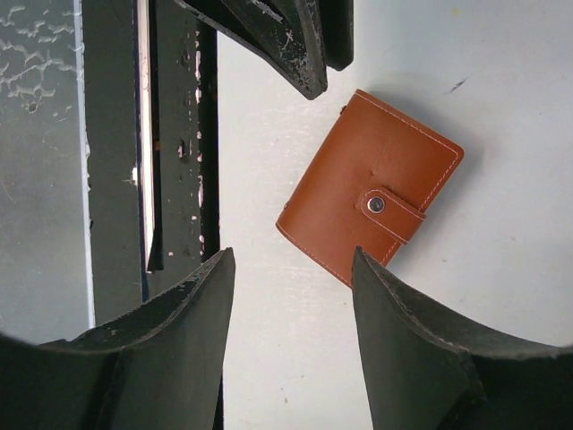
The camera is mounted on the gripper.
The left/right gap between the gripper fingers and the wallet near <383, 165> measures 0.053 meters to the right.
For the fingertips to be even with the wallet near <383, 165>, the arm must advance 0.084 meters.
